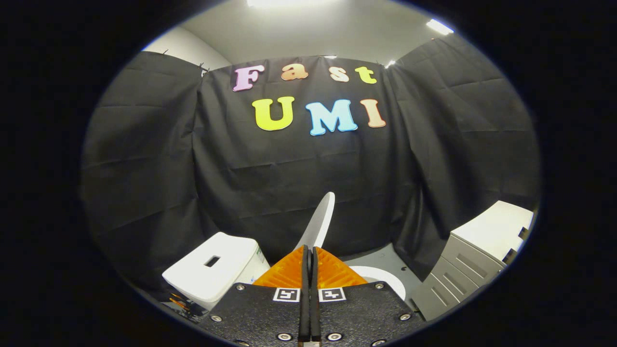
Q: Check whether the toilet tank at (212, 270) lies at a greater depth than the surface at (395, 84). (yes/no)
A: No
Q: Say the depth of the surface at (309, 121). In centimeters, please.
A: Its depth is about 101.9 cm.
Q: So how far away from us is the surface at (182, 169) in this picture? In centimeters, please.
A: Close to 71.8 cm.
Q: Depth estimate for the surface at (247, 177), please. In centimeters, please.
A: Estimated at 98.1 cm.
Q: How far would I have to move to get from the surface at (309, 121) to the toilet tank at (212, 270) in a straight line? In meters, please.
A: About 1.075 m apart.
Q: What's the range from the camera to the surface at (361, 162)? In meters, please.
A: Roughly 1.069 m from the viewpoint.
